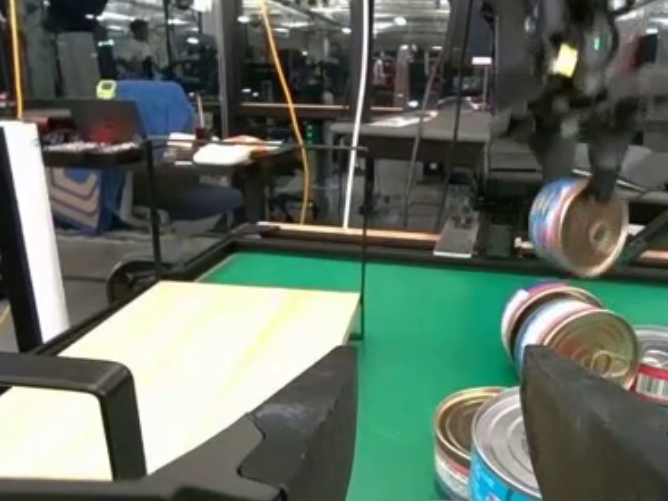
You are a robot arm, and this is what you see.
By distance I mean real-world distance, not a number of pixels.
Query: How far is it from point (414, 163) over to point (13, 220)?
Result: Around 55.4 in, point to point.
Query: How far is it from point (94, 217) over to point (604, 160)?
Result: Around 137.4 in, point to point.
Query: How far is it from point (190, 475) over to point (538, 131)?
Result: Around 19.9 in, point to point.
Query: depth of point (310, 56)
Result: Roughly 139.1 in from the viewpoint.
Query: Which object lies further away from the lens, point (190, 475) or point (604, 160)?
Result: Looks like point (604, 160).
